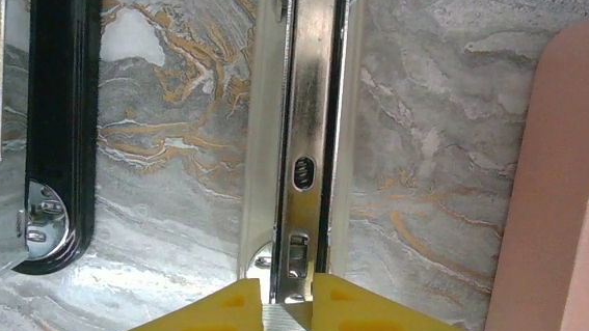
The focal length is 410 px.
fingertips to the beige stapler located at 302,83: 5.3 cm
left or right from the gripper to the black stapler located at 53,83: Left
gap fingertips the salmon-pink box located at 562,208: 7.5 cm
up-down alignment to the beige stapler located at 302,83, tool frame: Up: 4.2 cm
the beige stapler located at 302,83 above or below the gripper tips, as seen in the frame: Above
